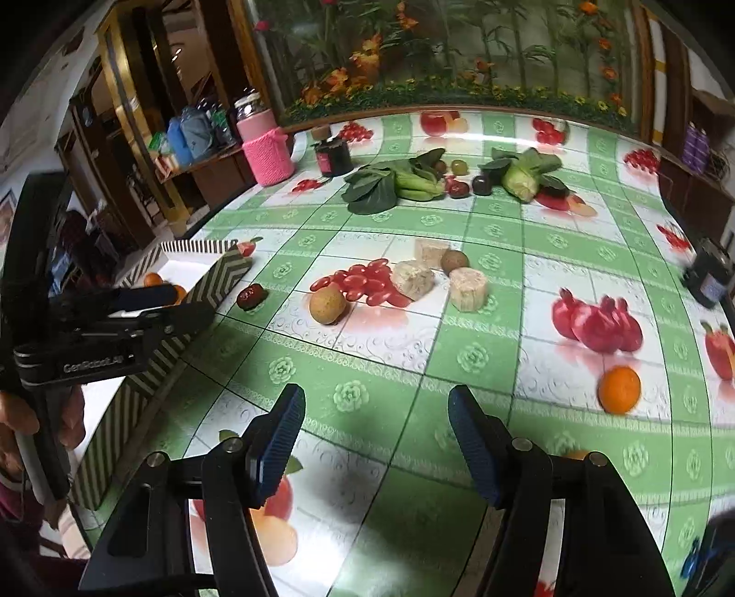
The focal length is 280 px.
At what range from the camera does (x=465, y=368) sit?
0.170 metres

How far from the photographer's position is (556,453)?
0.121 metres

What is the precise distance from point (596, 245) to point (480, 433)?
26.4 cm

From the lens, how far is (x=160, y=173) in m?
1.355

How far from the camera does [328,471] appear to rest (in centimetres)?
14.1

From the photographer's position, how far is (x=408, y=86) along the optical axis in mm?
931

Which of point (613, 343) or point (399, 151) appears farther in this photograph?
point (399, 151)

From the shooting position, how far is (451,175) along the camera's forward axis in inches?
14.18

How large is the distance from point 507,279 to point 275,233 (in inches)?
10.80

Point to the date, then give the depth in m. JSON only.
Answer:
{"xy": [251, 296], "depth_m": 0.240}

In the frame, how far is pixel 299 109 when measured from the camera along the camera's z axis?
110.2 cm

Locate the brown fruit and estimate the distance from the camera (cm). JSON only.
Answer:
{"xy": [327, 304], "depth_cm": 20.0}

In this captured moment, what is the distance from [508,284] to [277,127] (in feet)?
1.560

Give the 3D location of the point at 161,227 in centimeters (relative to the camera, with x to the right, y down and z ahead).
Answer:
(-297.4, -123.1, 295.7)

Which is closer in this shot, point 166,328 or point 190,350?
point 166,328

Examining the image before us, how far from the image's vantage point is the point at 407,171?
0.335m

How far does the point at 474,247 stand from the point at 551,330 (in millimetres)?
107

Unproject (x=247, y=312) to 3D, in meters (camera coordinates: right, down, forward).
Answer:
(-0.117, -0.003, 0.242)

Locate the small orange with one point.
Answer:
(619, 389)

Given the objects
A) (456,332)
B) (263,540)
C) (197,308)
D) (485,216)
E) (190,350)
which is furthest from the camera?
(485,216)
